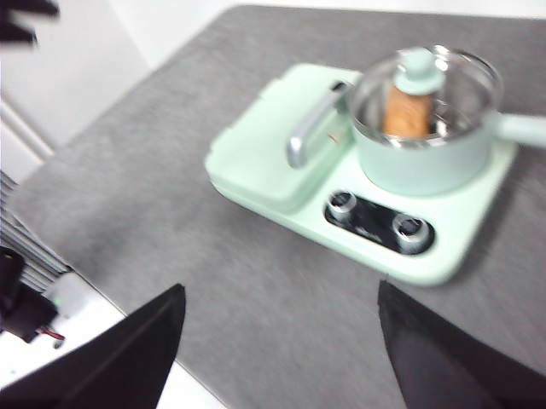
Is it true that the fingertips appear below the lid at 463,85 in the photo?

Yes.

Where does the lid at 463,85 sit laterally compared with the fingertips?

Right by 206 mm.

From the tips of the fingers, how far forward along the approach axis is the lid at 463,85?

~348 mm.

